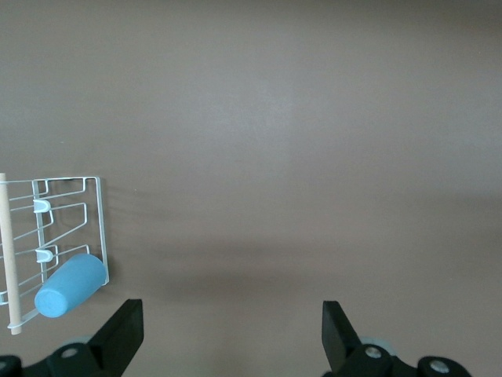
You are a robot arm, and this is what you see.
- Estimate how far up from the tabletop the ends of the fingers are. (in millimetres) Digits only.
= 468
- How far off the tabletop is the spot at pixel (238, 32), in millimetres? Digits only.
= 0
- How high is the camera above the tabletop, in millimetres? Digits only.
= 626
